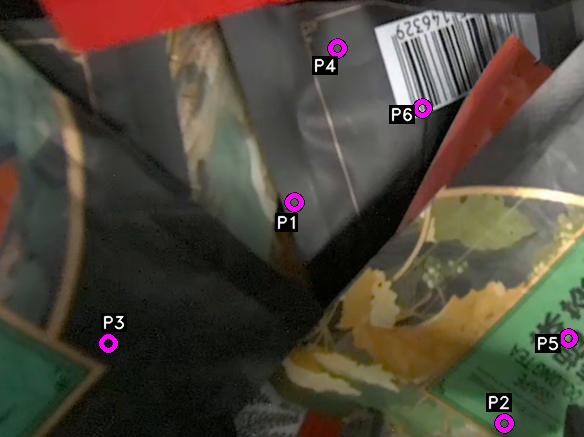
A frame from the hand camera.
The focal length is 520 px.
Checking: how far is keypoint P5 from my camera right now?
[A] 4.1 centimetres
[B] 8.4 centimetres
B

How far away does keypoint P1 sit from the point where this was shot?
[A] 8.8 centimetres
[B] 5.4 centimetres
A

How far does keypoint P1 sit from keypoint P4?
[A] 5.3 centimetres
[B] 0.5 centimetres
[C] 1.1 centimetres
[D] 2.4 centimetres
D

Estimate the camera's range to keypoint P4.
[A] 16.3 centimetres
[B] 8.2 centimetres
B

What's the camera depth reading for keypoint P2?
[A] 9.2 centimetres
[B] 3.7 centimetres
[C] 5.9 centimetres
A

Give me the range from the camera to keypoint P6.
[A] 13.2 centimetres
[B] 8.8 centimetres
B

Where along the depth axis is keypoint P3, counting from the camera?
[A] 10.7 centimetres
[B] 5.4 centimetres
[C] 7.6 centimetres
C

